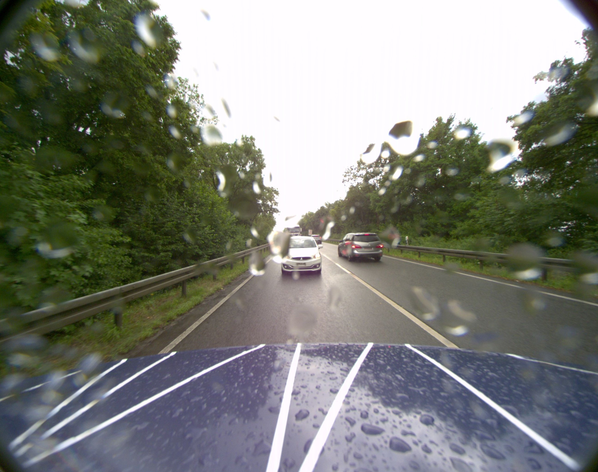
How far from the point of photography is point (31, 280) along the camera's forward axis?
10.6 feet

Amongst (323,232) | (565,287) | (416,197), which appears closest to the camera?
(565,287)

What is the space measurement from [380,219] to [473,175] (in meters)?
19.0

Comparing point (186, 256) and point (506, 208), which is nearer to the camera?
point (186, 256)

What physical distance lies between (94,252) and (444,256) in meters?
12.3

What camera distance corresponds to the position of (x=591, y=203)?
6773mm

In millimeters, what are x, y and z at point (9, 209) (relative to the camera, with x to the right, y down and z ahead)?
(-4592, -455, 3315)

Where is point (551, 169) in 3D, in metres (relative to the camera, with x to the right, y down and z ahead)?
(11.77, -3.20, 9.83)

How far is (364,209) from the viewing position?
112ft

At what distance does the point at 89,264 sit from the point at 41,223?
0.95 metres

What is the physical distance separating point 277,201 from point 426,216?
74.1 feet

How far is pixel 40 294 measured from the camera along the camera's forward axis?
3624 mm

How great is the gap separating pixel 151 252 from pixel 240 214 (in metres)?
24.6

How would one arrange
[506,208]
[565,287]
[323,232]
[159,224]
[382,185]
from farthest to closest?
1. [323,232]
2. [382,185]
3. [506,208]
4. [159,224]
5. [565,287]

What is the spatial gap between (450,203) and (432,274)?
36.7ft

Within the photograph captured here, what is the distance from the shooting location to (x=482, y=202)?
42.5 ft

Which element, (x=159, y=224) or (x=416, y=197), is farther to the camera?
(x=416, y=197)

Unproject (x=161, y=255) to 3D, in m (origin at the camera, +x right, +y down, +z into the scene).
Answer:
(-4.93, 0.59, 7.44)

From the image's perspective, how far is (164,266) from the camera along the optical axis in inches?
288

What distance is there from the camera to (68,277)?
4047 millimetres

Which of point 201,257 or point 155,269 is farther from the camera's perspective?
point 201,257

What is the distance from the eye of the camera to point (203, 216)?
9.31 m

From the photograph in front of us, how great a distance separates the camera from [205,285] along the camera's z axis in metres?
7.55
